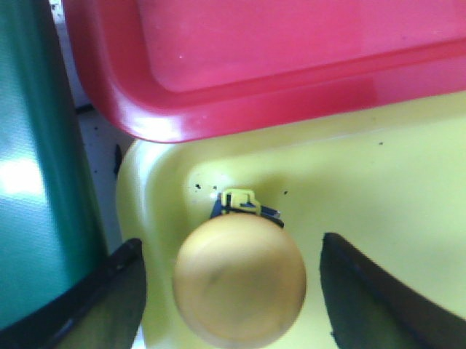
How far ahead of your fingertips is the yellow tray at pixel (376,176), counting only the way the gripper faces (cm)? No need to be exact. about 6 cm
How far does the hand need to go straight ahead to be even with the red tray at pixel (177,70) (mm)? about 76 mm
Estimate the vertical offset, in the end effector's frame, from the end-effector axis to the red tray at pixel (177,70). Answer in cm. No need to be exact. 5 cm up
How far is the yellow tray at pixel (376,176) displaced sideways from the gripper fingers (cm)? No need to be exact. 7 cm to the right
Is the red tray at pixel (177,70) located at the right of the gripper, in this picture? no
